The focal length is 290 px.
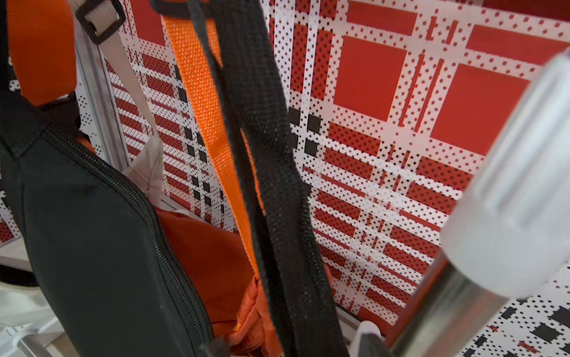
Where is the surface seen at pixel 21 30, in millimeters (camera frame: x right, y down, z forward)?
(-159, -82, 182)

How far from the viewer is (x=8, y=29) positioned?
0.169 meters

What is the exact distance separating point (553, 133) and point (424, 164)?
281mm

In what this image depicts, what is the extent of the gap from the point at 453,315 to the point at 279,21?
0.339 metres

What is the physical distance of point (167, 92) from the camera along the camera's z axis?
20.66 inches

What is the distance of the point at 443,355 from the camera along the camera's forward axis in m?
0.098

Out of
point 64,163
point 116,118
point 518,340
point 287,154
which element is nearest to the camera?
point 287,154

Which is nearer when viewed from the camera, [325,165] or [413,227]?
[413,227]

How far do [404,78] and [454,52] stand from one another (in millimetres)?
47

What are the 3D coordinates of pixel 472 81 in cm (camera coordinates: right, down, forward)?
(17.1, -8.1, 26.3)

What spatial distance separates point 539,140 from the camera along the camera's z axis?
6.0 cm

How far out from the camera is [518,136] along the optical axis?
0.065m

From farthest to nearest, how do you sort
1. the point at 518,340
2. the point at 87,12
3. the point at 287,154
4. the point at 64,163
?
the point at 518,340 > the point at 87,12 > the point at 64,163 > the point at 287,154

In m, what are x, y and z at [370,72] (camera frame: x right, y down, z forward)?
(0.092, -0.105, 0.312)

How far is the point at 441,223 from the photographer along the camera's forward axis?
0.339 metres

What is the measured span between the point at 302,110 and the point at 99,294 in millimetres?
286

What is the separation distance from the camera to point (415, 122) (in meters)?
0.307

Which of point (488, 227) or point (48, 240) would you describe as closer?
point (488, 227)

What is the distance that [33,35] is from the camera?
18.9 cm

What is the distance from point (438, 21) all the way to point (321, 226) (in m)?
0.291

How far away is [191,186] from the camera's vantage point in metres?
0.618

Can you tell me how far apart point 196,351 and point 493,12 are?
326mm
